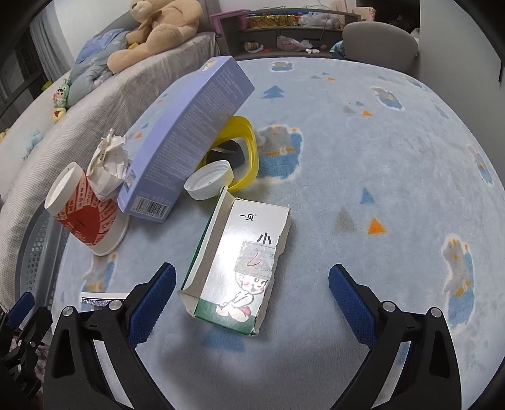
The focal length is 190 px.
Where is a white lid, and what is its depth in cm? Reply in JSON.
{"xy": [208, 179], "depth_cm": 14.4}
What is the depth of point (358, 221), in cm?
13.3
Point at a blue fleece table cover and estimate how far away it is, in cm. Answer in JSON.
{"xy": [362, 157], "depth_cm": 16.5}
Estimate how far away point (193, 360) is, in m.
0.099
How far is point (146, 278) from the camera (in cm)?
13.6
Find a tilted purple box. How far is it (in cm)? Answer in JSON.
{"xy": [186, 138], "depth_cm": 13.6}
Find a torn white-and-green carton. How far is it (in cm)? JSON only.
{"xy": [243, 261], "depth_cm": 10.6}
